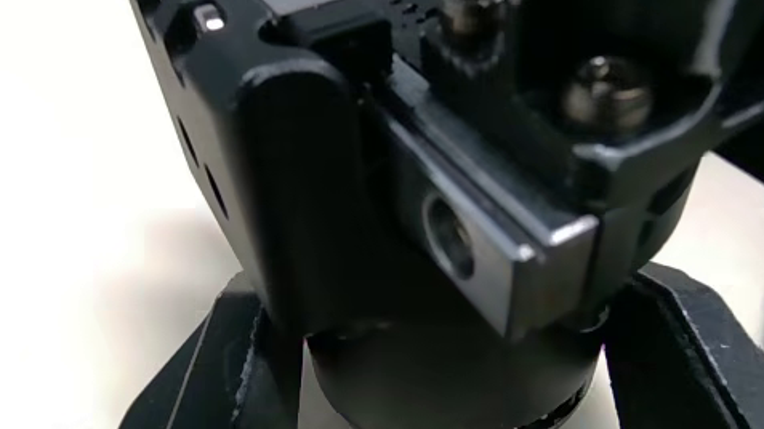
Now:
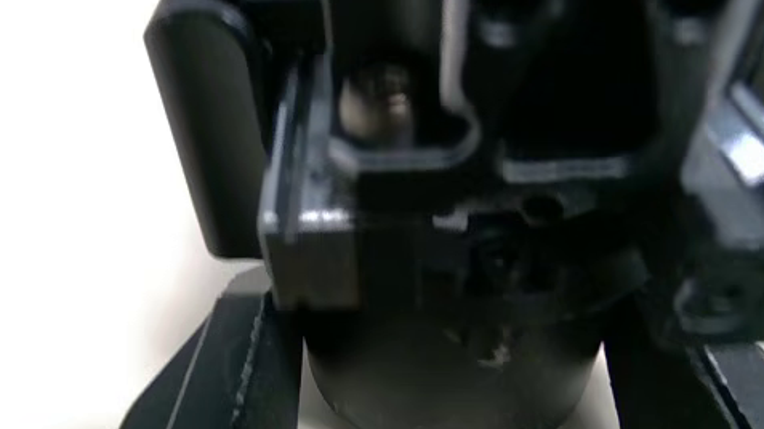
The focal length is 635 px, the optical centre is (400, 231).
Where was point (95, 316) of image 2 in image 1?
out of view
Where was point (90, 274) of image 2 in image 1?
out of view
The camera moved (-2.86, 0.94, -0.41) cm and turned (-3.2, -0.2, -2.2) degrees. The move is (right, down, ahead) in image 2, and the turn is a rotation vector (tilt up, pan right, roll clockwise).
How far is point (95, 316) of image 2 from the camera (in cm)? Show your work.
Match in image 1: out of view, so can't triangulate
Depth ≈ 11.9 cm
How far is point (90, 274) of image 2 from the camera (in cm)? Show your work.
Match in image 1: out of view, so can't triangulate
Depth ≈ 12.6 cm
